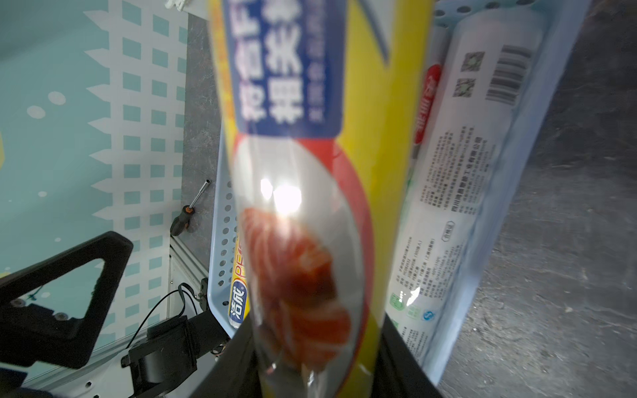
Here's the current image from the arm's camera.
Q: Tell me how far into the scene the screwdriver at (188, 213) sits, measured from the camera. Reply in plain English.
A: The estimated depth of the screwdriver at (188, 213) from the camera is 0.498 m.
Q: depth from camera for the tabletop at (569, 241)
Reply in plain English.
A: The photo places the tabletop at (569, 241) at a depth of 0.145 m.
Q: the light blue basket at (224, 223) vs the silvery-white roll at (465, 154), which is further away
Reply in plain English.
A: Looking at the light blue basket at (224, 223) and the silvery-white roll at (465, 154), the one further back is the light blue basket.
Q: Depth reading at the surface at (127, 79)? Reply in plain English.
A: The surface at (127, 79) appears at a camera distance of 0.469 m.
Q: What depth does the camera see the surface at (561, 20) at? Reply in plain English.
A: The surface at (561, 20) lies at roughly 0.118 m from the camera.
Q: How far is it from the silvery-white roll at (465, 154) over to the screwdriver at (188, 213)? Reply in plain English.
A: The silvery-white roll at (465, 154) and the screwdriver at (188, 213) are 0.523 m apart.
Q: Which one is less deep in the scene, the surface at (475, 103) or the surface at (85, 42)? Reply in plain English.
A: Between the surface at (85, 42) and the surface at (475, 103), the nearer to the camera turns out to be the surface at (475, 103).
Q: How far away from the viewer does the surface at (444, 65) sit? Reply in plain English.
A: The camera's distance to the surface at (444, 65) comes out to 0.147 m.
